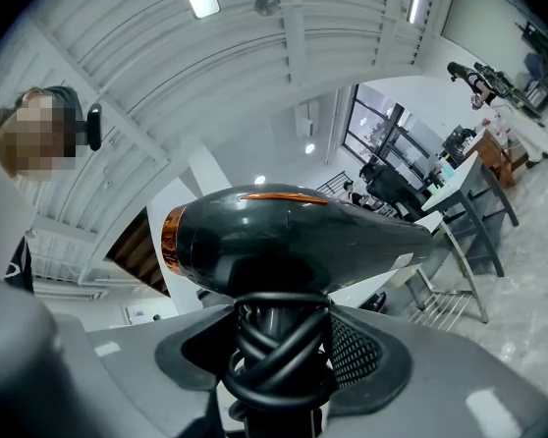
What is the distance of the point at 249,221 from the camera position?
0.268 feet

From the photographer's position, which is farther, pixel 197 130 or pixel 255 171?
pixel 255 171

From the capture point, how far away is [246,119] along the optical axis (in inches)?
61.41

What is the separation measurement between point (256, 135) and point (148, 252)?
4.556 meters

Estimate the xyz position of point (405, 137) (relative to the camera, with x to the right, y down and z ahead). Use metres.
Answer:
(4.081, -2.654, 3.448)

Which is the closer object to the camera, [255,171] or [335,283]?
[335,283]

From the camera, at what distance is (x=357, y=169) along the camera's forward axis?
19.335 ft

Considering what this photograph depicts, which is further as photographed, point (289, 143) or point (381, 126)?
point (289, 143)

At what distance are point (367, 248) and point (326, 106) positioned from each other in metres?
6.427

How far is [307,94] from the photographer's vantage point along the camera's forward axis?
1.647 metres

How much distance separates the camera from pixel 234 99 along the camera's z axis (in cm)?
145.6

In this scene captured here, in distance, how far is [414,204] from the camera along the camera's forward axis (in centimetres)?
109.3

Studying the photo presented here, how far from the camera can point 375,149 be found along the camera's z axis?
4794mm

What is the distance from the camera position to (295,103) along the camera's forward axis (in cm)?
168.3

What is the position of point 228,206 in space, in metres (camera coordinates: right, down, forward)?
(-0.027, -0.007, 0.086)

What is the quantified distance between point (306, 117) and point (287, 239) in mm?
6136

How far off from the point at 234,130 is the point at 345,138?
6.068 meters
